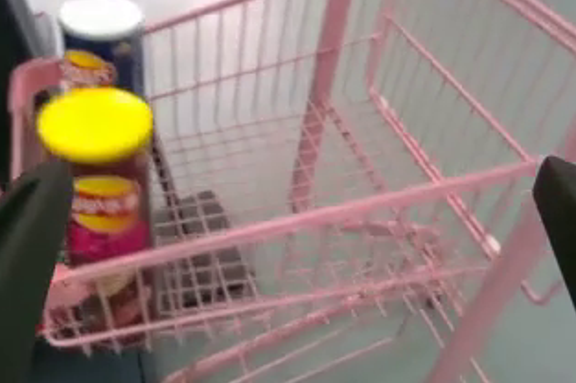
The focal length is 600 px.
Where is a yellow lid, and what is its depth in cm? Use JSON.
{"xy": [94, 124], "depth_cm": 35.3}
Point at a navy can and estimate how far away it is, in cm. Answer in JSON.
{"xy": [102, 21], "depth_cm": 47.9}
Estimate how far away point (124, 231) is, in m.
0.396
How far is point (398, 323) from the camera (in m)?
1.178
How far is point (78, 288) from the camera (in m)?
0.409
